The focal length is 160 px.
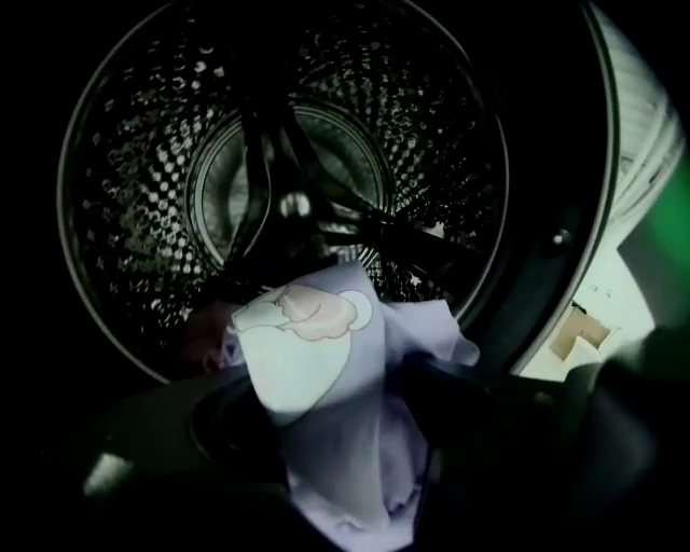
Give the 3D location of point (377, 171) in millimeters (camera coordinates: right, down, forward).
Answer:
(83, -279, 374)

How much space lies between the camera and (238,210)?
332 mm

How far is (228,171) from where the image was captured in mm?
285

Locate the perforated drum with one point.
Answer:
(141,162)

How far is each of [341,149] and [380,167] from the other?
11.0 cm

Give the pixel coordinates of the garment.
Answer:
(322,367)

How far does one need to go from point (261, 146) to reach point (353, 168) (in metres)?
0.222

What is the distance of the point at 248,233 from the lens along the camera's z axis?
35.8 centimetres

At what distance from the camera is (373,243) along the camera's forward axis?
469mm

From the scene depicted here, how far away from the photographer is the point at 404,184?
35.1 centimetres

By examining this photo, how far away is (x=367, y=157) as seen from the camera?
1.148 ft

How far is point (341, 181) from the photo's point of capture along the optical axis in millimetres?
365

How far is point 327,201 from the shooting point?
1.265 feet

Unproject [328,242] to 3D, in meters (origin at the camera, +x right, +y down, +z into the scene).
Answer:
(-0.048, -0.100, 0.433)

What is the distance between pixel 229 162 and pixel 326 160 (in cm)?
22.7

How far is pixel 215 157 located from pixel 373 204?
0.411m

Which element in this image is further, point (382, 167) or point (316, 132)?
point (382, 167)
